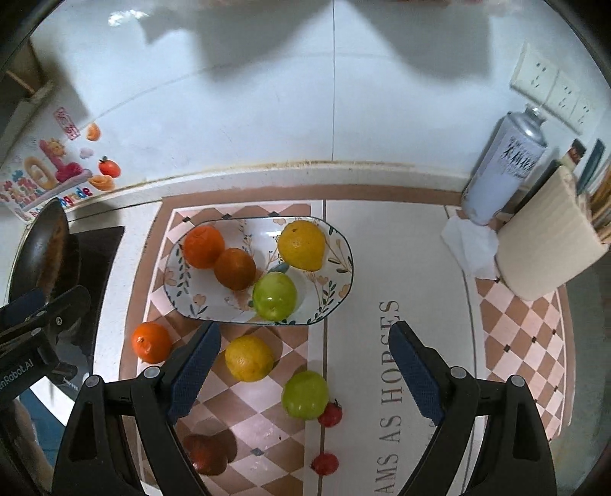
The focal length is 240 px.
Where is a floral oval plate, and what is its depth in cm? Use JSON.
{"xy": [339, 275], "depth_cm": 31.3}
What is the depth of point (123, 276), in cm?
35.4
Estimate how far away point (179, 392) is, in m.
0.066
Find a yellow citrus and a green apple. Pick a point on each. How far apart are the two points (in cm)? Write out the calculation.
Yellow citrus: at (301, 245), depth ≈ 28.6 cm
Green apple: at (274, 295), depth ≈ 26.0 cm
Offset in the image plane ≈ 6.5 cm
Depth offset = 28.6 − 26.0 = 2.6 cm
Distance = √(offset in the image plane² + depth offset²) = √(6.5² + 2.6²) = 7.0 cm
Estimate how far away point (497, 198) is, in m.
0.285
